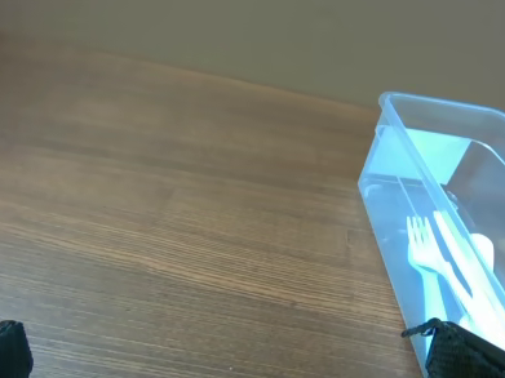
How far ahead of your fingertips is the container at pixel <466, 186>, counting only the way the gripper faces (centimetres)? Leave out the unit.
32.7
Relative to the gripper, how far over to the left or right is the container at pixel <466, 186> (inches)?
9.8 to the right
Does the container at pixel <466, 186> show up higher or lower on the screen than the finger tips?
higher
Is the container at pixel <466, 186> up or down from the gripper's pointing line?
down
